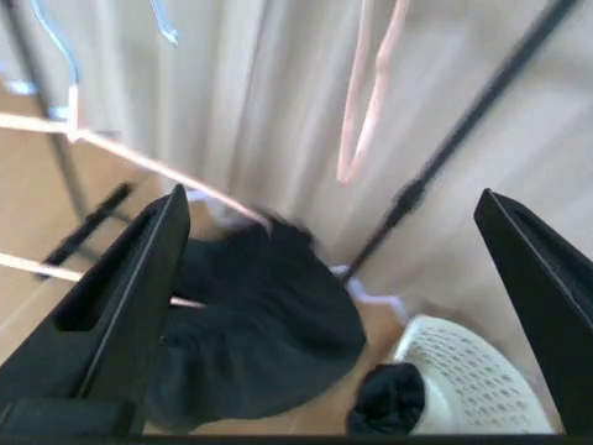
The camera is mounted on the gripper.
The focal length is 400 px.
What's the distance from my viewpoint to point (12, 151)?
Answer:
Depth: 1308 millimetres.
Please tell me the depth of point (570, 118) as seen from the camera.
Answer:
Roughly 694 millimetres from the viewpoint.
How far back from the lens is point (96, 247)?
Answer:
It's roughly 1213 millimetres from the lens.
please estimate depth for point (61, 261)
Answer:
Depth: 1165 millimetres.
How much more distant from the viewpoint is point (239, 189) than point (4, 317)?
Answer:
My estimate is 261 millimetres.
